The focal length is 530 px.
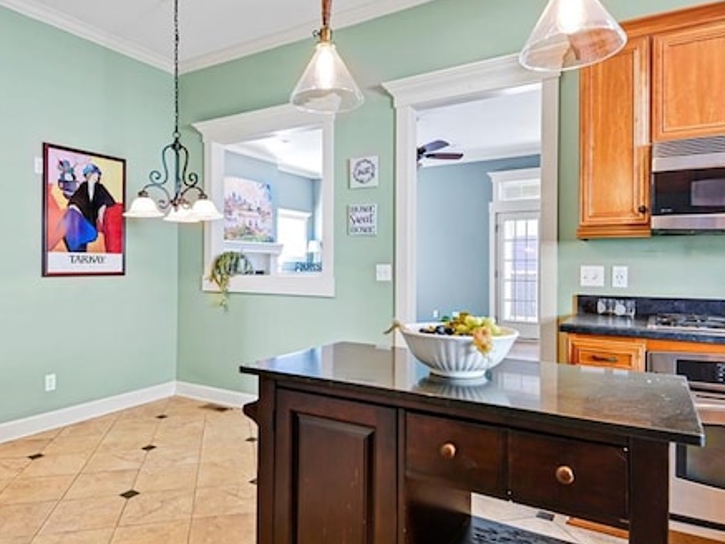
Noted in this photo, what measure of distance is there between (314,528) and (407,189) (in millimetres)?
2477

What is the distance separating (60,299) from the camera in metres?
3.84

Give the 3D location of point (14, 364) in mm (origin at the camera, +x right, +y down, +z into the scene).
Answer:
(-2427, 640, 3564)

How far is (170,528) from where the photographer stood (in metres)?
2.46

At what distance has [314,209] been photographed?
9.17m

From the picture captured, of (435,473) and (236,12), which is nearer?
(435,473)

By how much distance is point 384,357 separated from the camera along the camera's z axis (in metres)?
1.85

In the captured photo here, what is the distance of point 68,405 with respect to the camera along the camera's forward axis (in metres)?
3.92

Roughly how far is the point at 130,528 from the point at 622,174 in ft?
9.69

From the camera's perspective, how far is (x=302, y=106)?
2201 millimetres

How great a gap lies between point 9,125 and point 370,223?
2.59 meters

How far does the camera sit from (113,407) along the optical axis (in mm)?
4233

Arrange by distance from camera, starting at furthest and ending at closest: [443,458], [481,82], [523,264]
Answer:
[523,264]
[481,82]
[443,458]

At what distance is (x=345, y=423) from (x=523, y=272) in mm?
6725

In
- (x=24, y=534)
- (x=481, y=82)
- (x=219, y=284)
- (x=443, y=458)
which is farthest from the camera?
(x=219, y=284)

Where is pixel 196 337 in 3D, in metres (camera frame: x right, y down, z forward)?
(-1.49, 0.59, 4.67)

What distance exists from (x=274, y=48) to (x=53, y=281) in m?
2.48

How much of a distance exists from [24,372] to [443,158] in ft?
15.5

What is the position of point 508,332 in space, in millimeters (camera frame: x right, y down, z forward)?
(419, 174, 1550)

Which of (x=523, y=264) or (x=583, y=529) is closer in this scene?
(x=583, y=529)

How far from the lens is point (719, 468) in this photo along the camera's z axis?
2.26 metres

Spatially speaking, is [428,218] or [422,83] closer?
[422,83]

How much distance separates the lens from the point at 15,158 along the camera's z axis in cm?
352
